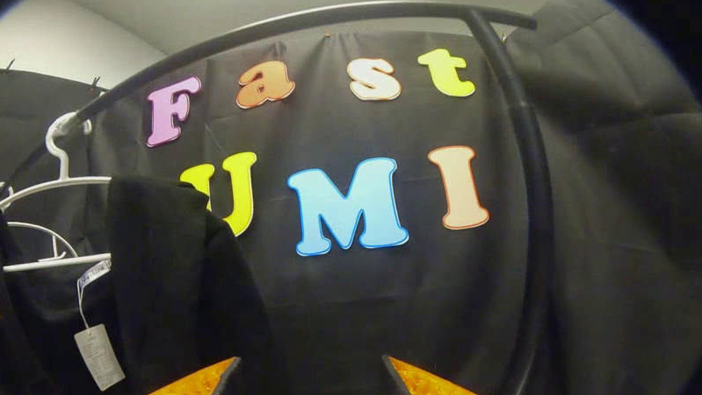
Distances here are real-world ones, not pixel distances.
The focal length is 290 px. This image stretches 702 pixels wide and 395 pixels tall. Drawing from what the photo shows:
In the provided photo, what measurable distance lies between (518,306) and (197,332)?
101.7cm

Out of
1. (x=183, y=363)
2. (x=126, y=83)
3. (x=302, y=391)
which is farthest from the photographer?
(x=126, y=83)

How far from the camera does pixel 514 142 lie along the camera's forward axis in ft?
2.951

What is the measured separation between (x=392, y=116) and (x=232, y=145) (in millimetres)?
574

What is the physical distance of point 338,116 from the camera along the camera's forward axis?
0.949m

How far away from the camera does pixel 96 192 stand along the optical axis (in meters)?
0.840

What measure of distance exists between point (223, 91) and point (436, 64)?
85.9 cm

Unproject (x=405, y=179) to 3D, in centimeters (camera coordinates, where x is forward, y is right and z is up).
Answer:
(89.9, 17.7, 7.1)

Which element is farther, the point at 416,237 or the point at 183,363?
the point at 416,237

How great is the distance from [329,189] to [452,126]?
0.513 meters

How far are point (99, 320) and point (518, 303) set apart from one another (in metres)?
1.131

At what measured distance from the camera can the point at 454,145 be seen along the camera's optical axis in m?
0.922

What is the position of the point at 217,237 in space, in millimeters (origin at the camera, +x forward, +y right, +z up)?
(277, -144, -45)

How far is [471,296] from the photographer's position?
2.696ft

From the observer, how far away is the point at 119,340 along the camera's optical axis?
0.645ft

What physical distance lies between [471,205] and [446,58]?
70.7 cm

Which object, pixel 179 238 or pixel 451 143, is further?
pixel 451 143

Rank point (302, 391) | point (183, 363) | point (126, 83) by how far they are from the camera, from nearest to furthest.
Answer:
point (183, 363)
point (302, 391)
point (126, 83)

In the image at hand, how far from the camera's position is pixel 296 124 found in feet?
3.065

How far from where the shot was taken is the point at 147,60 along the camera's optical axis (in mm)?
2237

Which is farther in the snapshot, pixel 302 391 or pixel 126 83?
pixel 126 83

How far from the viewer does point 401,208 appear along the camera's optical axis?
87.5 cm

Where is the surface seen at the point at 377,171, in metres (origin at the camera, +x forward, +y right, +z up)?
(0.902, 0.086, 0.098)
